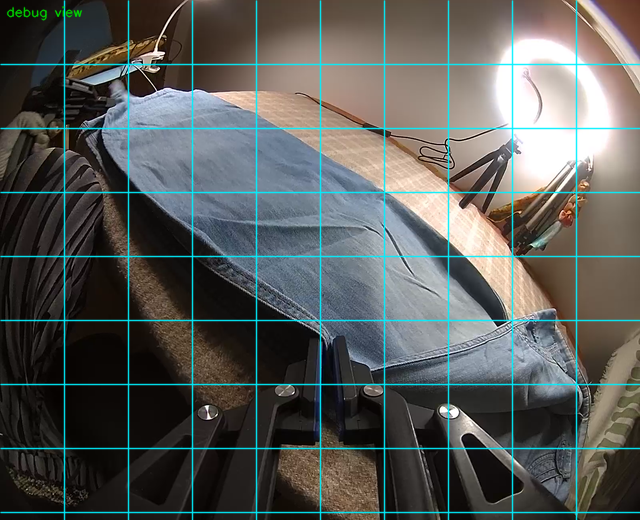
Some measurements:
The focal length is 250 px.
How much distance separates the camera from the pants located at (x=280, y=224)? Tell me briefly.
The pants located at (x=280, y=224) sit 0.186 m from the camera.
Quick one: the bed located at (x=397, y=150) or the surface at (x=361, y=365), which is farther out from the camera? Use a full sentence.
Of the surface at (x=361, y=365) and the bed located at (x=397, y=150), the camera is farther from the bed located at (x=397, y=150).
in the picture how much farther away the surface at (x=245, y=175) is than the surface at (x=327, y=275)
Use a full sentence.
The surface at (x=245, y=175) is farther from the camera than the surface at (x=327, y=275) by 0.037 m.
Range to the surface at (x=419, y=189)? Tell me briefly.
The depth at the surface at (x=419, y=189) is 0.373 m.
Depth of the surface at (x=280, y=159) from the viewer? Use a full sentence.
The photo places the surface at (x=280, y=159) at a depth of 0.251 m.
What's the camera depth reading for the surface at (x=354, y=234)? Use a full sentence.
From where the picture was taken, the surface at (x=354, y=234) is about 0.214 m away.
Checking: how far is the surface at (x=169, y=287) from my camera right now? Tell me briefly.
The surface at (x=169, y=287) is at a depth of 0.127 m.
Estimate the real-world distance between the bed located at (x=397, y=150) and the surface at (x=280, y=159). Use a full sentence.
The bed located at (x=397, y=150) and the surface at (x=280, y=159) are 0.337 m apart.
